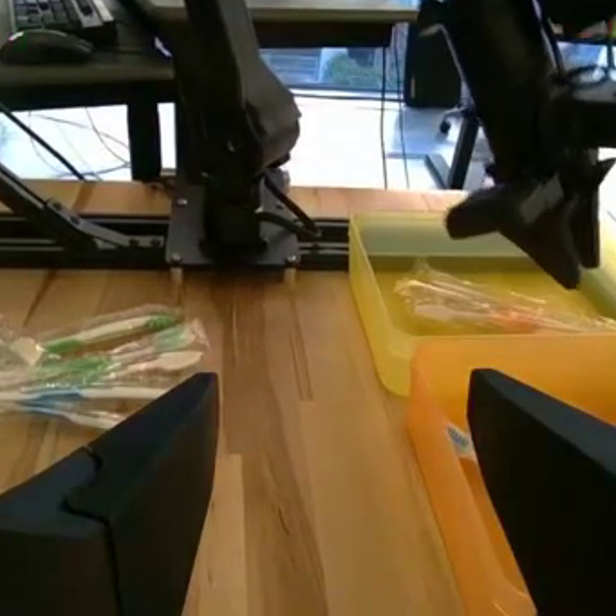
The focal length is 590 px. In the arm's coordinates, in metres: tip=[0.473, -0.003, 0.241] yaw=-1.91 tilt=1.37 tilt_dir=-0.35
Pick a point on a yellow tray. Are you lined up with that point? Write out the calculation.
Yellow tray: at (541, 246)
Spot straight below the gripper: below the image
Error right in the image: about 0.157 m
Error up in the image: about 0.264 m
Image right, in the arm's axes = (cos(yaw), sin(yaw)) = (cos(-1.91), sin(-1.91)) = (-0.333, -0.943)
Image up, in the arm's axes = (-sin(yaw), cos(yaw)) = (0.943, -0.333)
Move = error right * image right + error up * image up = 0.157 * (-0.333, -0.943) + 0.264 * (0.943, -0.333) = (0.197, -0.236) m
New position = tip + move = (0.473, -0.003) + (0.197, -0.236) = (0.670, -0.239) m
Length of the move = sqrt(0.197^2 + (-0.236)^2) = 0.307 m
Lined up (within 0.02 m)? 0.307 >= 0.02, so no
